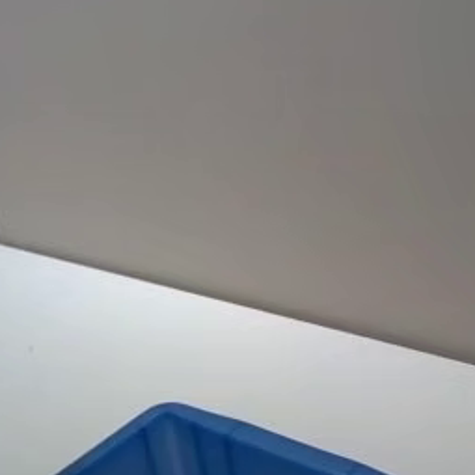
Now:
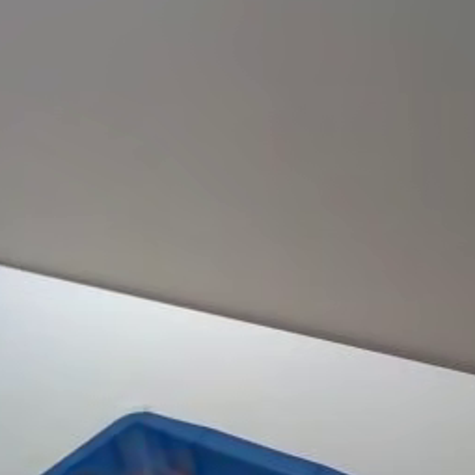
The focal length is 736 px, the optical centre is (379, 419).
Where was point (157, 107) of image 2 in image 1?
[187, 93]
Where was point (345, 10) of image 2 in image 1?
out of view
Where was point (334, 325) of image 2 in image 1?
[361, 319]
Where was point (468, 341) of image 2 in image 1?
out of view
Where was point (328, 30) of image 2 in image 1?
[367, 18]
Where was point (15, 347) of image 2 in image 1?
[38, 334]
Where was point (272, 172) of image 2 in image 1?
[304, 162]
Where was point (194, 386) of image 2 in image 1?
[219, 378]
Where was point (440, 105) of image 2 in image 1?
out of view
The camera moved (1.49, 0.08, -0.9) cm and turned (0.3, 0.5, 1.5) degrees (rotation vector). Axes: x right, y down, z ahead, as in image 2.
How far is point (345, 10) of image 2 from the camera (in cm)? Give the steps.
Same point in image 1: out of view, so can't triangulate
Estimated depth ~ 47.4 cm
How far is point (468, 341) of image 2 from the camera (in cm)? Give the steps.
Same point in image 1: out of view, so can't triangulate
Estimated depth ~ 56.7 cm
